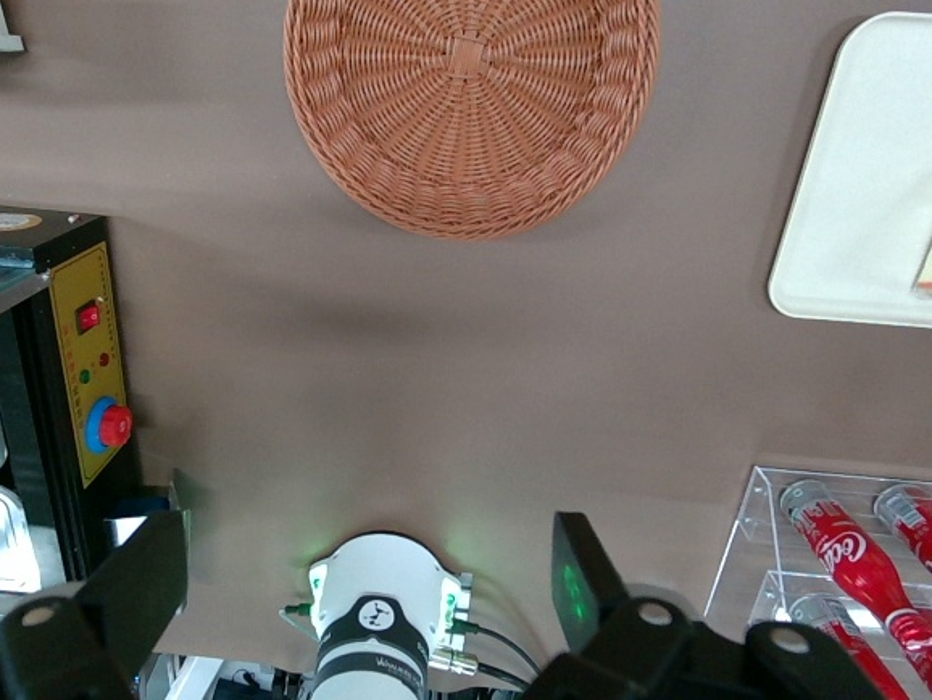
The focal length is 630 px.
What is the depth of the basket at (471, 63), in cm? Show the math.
Real size ≈ 28.9 cm
Opposite edges: (287, 83), (650, 83)
Size in pixels = 650 − 287 = 363 px
Distance = focal length × real size ÷ size in pixels = 630 × 28.9 ÷ 363 = 50.2 cm
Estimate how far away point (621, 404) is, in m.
0.664
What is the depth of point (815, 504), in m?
0.642
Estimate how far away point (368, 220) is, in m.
0.602
